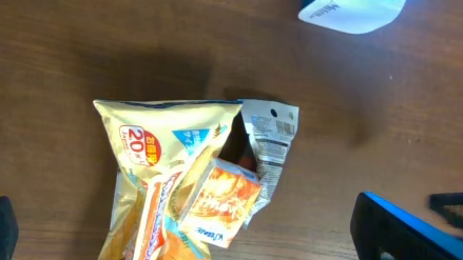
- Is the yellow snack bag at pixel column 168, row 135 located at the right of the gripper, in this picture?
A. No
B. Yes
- A. No
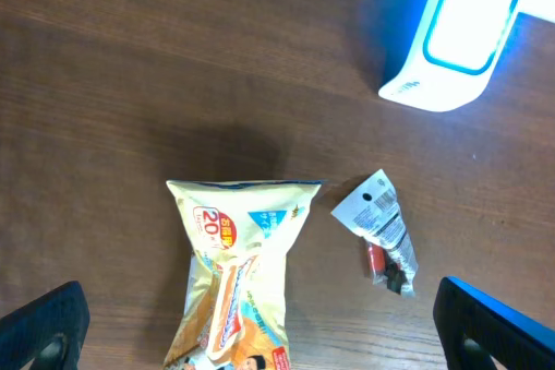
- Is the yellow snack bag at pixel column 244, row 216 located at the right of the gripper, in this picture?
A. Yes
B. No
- B. No
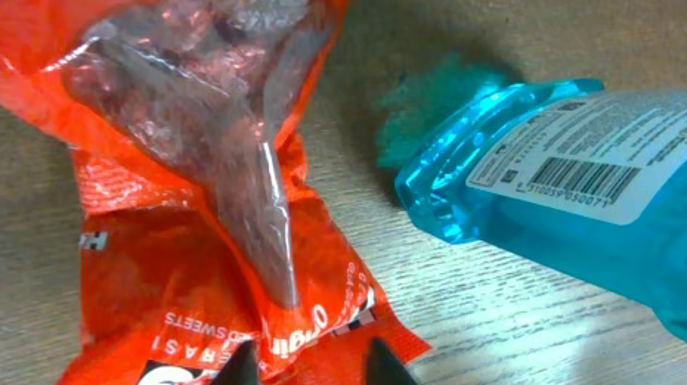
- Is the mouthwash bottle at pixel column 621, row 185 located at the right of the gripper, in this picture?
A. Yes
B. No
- A. Yes
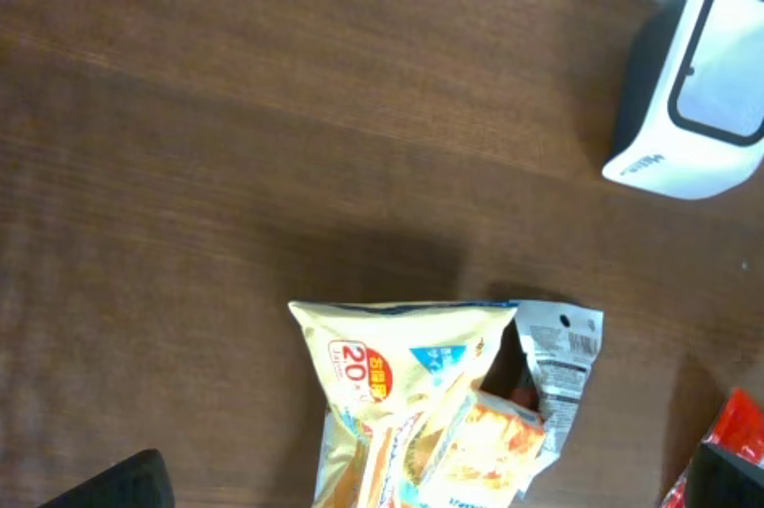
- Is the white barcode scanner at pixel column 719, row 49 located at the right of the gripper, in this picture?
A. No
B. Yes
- B. Yes
